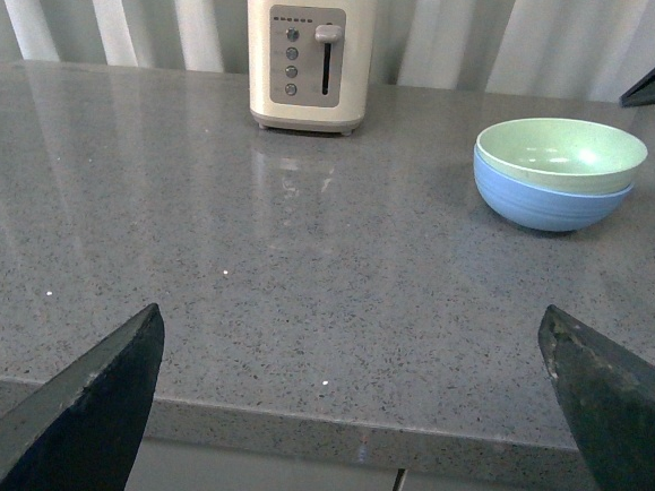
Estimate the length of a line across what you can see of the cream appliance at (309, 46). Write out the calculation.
True size ≈ 14.3 cm
Edges: (249, 41), (372, 52)
Apparent size = √((372 − 249)² + (52 − 41)²) = 123 px
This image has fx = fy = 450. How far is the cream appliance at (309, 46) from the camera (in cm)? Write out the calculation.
Depth = focal length × true size / apparent size = 450 × 14.3 / 123 = 52.3 cm
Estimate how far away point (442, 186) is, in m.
0.474
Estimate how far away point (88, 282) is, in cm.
32.8
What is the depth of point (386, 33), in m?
0.767
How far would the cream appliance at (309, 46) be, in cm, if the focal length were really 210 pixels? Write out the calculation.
Depth = focal length × true size / apparent size = 210 × 14.3 / 123 = 24.4 cm
